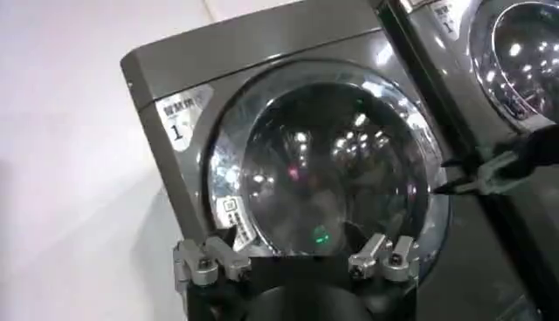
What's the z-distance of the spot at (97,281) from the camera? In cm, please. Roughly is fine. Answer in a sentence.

In this image, the depth of the spot at (97,281) is roughly 113cm.

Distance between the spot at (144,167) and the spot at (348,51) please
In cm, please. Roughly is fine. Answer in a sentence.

The segment joining the spot at (144,167) and the spot at (348,51) has a length of 100cm.

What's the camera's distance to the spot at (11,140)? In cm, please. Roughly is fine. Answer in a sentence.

The spot at (11,140) appears at a camera distance of 120cm.

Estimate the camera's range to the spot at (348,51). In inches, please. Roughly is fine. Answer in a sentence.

The spot at (348,51) appears at a camera distance of 29in.

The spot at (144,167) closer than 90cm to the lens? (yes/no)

no

